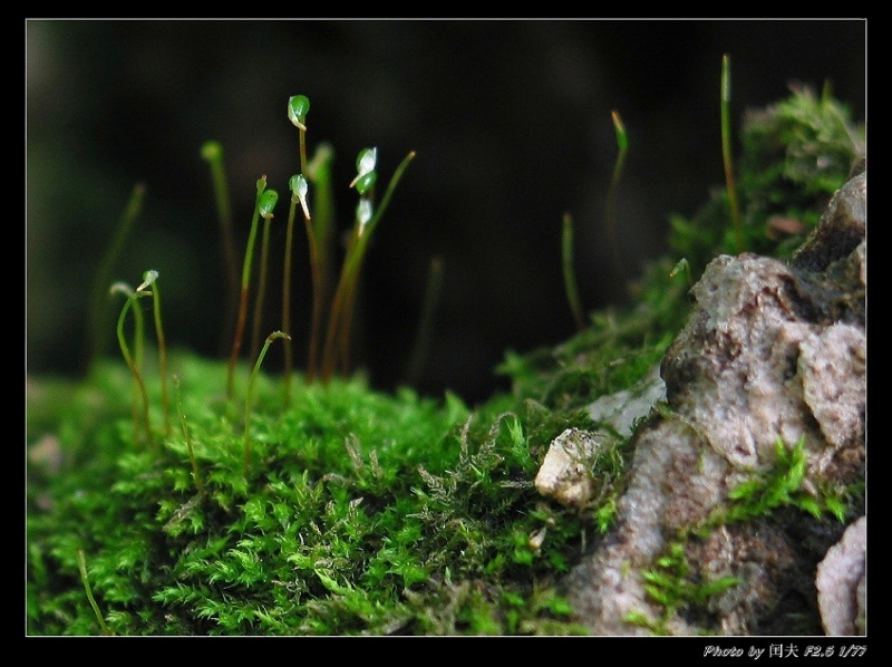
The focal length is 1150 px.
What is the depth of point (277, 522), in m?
0.067
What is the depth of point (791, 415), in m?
0.061
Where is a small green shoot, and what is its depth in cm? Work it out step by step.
Pixel: (356, 262)
Edge pixels: (325, 380), (374, 151)
Size in the image = √((374 - 325)² + (380 - 151)²) = 234 px
Actual size ≈ 1.6 cm
Depth = focal length · actual size / size in the image = 1150 · 1.6 / 234 = 7.9 cm
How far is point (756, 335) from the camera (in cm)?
6.2
